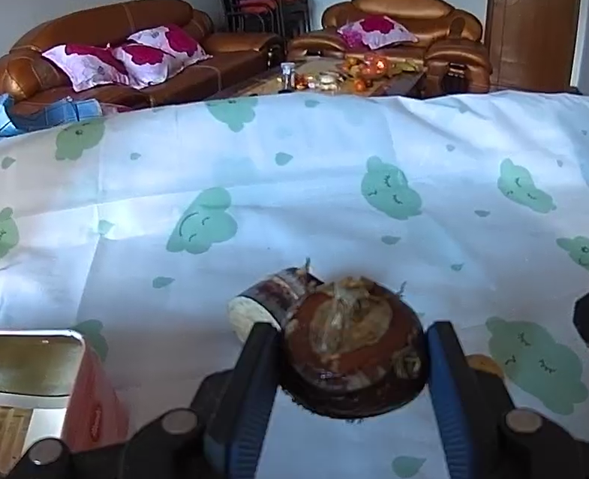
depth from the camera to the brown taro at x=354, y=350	10.6 cm.
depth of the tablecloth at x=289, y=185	34.9 cm.
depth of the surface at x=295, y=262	28.7 cm.
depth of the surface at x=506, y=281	25.8 cm.
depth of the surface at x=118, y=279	27.6 cm.
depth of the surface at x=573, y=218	31.9 cm.
